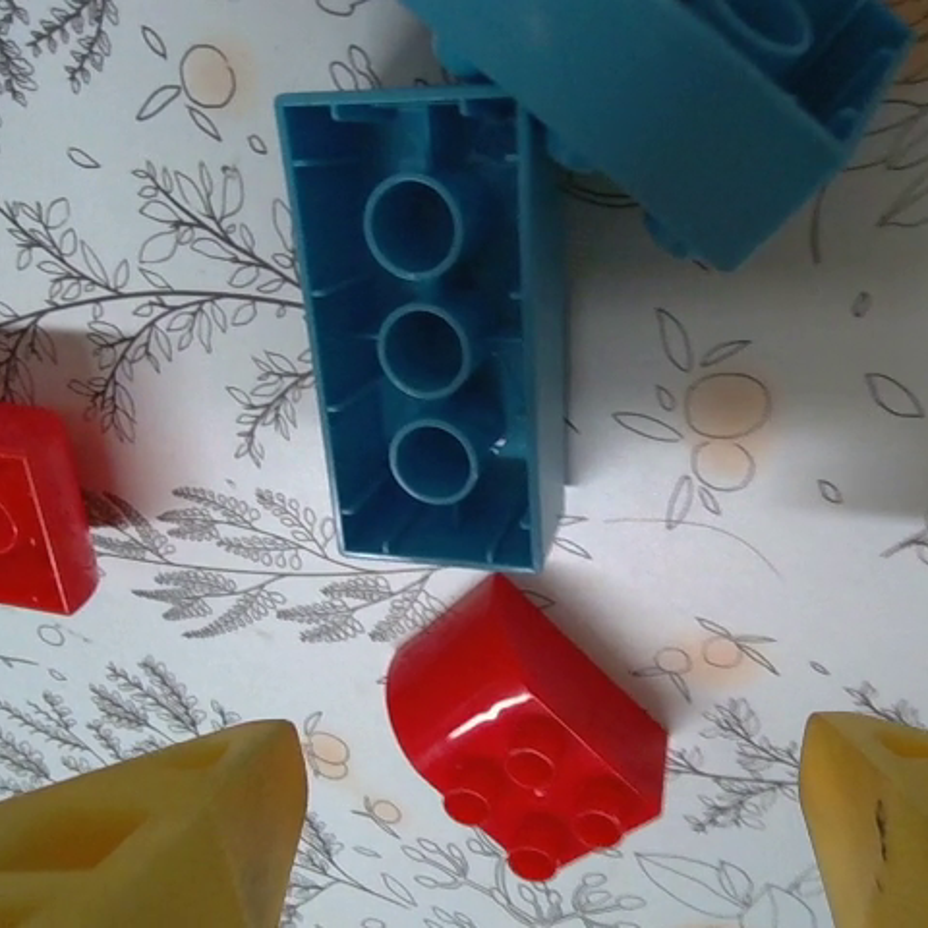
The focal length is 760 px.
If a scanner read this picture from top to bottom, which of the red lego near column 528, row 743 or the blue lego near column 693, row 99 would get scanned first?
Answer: The blue lego.
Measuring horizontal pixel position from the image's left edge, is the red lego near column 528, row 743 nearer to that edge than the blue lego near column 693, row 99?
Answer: Yes.
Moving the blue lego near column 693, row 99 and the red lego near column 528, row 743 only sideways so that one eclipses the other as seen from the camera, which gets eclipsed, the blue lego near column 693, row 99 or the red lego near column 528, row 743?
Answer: The red lego.
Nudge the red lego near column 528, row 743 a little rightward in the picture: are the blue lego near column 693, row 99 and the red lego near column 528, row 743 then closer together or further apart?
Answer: Closer together.
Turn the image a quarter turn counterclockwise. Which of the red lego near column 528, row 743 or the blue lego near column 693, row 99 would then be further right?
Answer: The red lego.
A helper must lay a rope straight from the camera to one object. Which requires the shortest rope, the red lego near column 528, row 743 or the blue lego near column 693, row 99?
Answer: The blue lego.
